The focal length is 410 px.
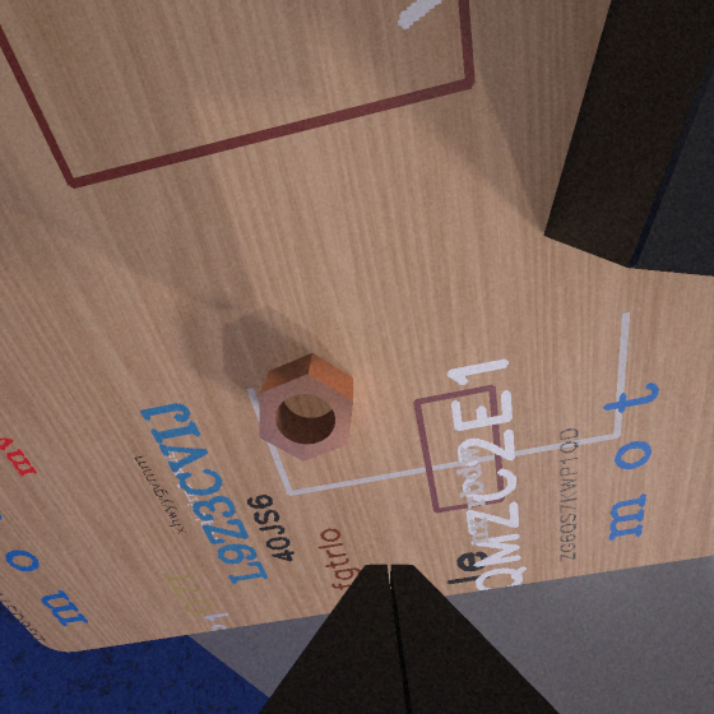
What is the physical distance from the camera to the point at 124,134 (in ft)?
0.313

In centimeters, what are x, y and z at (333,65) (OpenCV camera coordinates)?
(-0.5, -6.5, 9.0)

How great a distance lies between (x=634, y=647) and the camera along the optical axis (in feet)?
0.626

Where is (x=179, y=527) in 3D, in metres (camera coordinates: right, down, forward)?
(-0.066, 0.063, 0.151)

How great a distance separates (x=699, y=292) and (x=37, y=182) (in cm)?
17.7

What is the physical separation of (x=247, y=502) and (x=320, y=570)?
0.144 feet

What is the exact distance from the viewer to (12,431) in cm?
13.1

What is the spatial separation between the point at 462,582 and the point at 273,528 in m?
0.081

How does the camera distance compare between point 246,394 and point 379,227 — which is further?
point 246,394

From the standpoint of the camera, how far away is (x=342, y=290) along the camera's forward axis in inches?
4.42

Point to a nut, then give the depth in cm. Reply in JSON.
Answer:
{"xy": [300, 427], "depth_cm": 12.5}

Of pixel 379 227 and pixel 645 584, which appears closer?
pixel 379 227

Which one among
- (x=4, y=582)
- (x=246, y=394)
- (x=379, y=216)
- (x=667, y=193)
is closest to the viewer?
(x=667, y=193)

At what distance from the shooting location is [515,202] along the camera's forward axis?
10.3 centimetres

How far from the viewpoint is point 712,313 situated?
0.117 metres

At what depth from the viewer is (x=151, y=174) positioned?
0.099 meters

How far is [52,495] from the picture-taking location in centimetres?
14.3

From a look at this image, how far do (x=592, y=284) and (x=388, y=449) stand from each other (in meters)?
0.079
